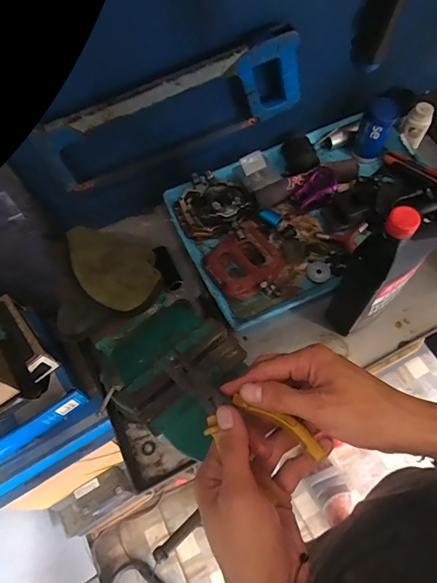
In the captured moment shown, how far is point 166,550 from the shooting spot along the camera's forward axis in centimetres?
41.4

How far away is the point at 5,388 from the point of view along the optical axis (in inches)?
25.02

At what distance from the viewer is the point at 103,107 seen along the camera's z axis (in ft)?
1.593

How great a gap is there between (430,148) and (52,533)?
50.48 inches

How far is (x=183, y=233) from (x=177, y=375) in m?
0.368

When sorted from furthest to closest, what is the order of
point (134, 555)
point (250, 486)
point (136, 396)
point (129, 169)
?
point (134, 555) → point (129, 169) → point (136, 396) → point (250, 486)

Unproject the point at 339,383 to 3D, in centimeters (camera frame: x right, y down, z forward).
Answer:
(9.3, 7.1, 30.3)

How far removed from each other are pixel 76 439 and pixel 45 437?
0.205 ft

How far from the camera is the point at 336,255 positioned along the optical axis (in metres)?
0.675

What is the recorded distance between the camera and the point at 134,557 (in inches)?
49.43

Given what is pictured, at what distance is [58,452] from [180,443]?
1.847 ft

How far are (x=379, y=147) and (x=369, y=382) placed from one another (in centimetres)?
56.1

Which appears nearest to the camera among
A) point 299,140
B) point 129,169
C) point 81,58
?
point 81,58

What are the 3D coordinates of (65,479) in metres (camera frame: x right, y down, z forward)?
(-0.380, 0.467, 0.975)

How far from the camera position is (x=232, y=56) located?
0.506 m

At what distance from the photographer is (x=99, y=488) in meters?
0.994

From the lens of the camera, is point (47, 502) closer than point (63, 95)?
No

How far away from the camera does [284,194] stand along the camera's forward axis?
693 mm

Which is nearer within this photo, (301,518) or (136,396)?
(136,396)

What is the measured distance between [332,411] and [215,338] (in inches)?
6.07

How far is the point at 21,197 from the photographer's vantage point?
0.548 meters

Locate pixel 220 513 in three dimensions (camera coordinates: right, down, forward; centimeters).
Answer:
(0.1, 15.8, 28.0)

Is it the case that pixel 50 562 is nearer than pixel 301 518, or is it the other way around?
pixel 50 562
